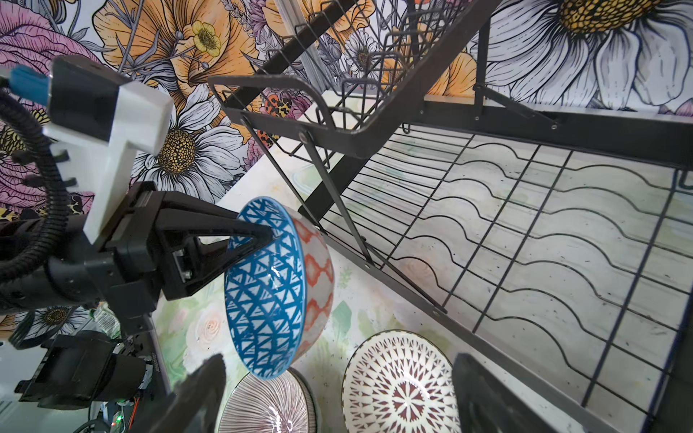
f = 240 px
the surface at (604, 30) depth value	0.318 m
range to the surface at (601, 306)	0.231 m
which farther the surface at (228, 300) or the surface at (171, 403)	the surface at (228, 300)
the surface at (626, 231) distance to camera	0.249 m
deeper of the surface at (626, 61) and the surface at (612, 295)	the surface at (626, 61)
